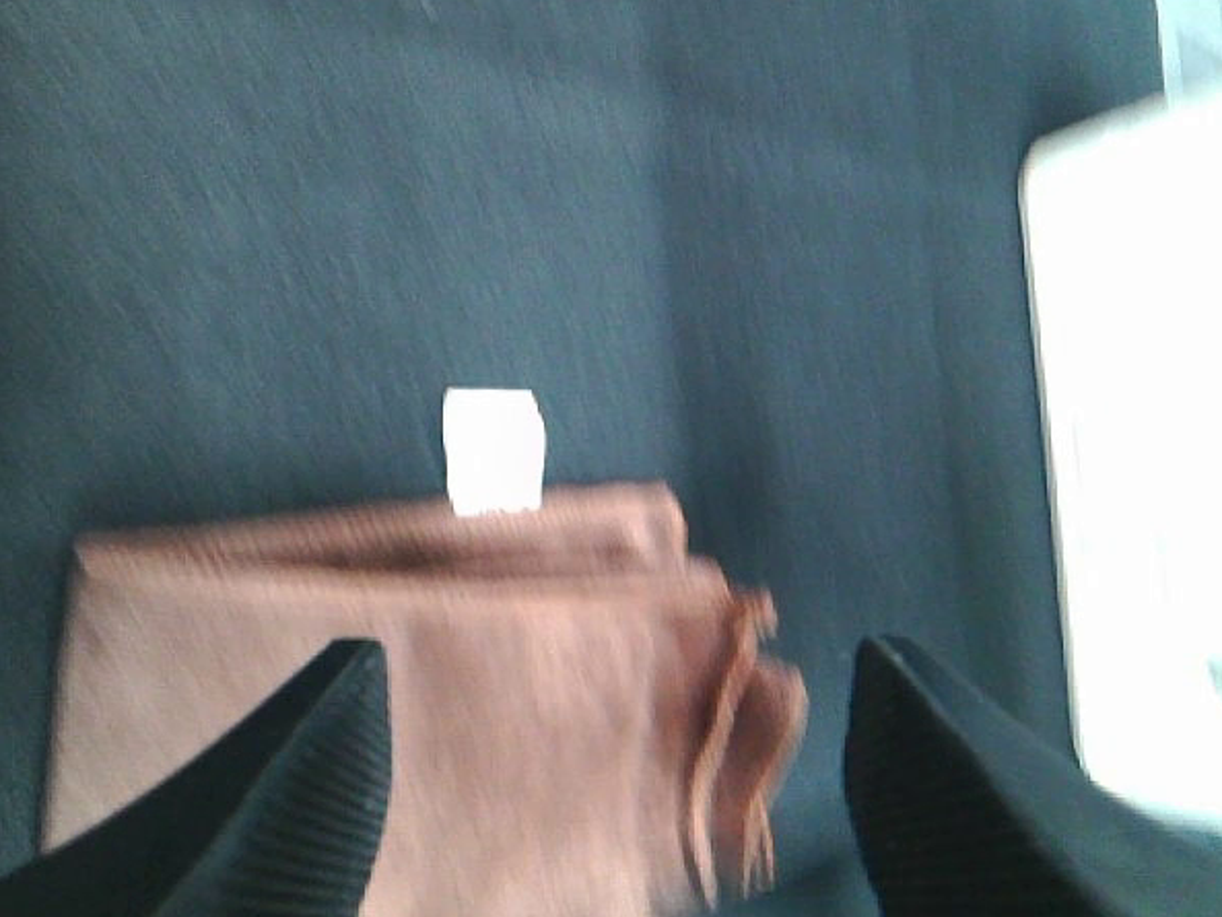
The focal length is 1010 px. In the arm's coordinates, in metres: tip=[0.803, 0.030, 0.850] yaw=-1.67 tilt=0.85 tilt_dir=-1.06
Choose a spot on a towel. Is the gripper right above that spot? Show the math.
Towel: at (596, 726)
Where the gripper would land: (204, 630)
Error right in the image: about 0.108 m
Error up in the image: about -0.032 m
Image right, in the arm's axes = (cos(yaw), sin(yaw)) = (cos(-1.67), sin(-1.67)) = (-0.099, -0.995)
Image up, in the arm's axes = (-sin(yaw), cos(yaw)) = (0.995, -0.099)
Move = error right * image right + error up * image up = 0.108 * (-0.099, -0.995) + (-0.032) * (0.995, -0.099) = (-0.043, -0.104) m
Target = tip + move = (0.803, 0.030) + (-0.043, -0.104) = (0.760, -0.074) m
Distance to move = sqrt((-0.043)^2 + (-0.104)^2) = 0.113 m
Lined up (within 0.02 m)? 0.113 >= 0.02, so no
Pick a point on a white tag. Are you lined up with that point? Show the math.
White tag: at (491, 425)
Where the gripper would land: (204, 630)
Error right in the image: about 0.070 m
Error up in the image: about 0.046 m
Image right, in the arm's axes = (cos(yaw), sin(yaw)) = (cos(-1.67), sin(-1.67)) = (-0.099, -0.995)
Image up, in the arm's axes = (-sin(yaw), cos(yaw)) = (0.995, -0.099)
Move = error right * image right + error up * image up = 0.070 * (-0.099, -0.995) + 0.046 * (0.995, -0.099) = (0.039, -0.074) m
Target = tip + move = (0.803, 0.030) + (0.039, -0.074) = (0.842, -0.044) m
Distance to move = sqrt(0.039^2 + (-0.074)^2) = 0.084 m
Lined up (within 0.02 m)? 0.084 >= 0.02, so no
